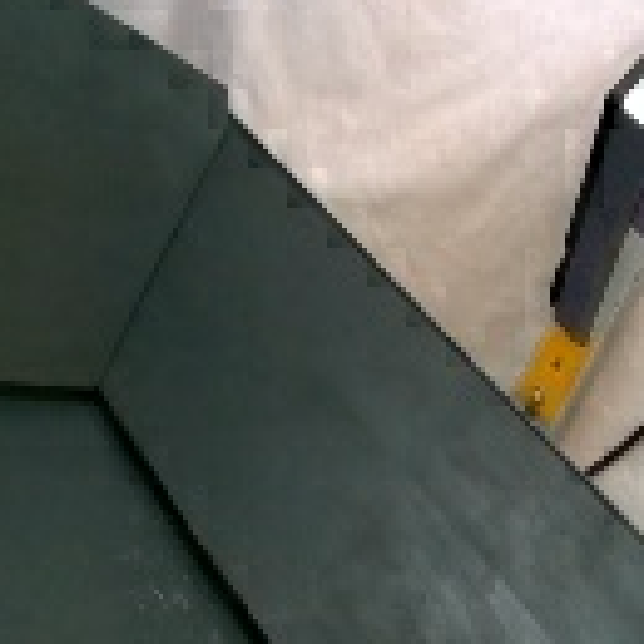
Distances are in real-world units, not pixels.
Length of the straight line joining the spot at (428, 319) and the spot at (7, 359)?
Approximately 27.5 cm.
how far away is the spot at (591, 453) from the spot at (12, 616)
Approximately 41.4 cm.
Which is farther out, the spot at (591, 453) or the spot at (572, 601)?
The spot at (591, 453).
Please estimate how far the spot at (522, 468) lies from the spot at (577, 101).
Approximately 22.5 cm.
